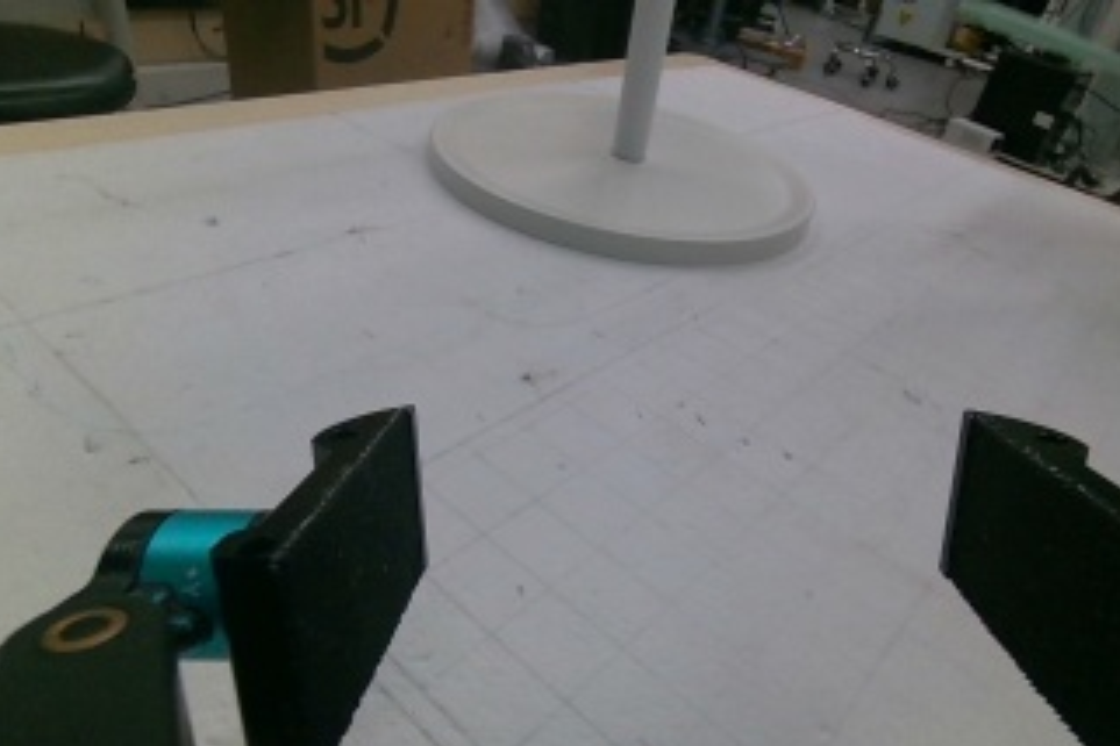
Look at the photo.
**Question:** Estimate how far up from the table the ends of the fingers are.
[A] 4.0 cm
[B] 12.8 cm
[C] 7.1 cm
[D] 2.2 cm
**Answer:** [C]

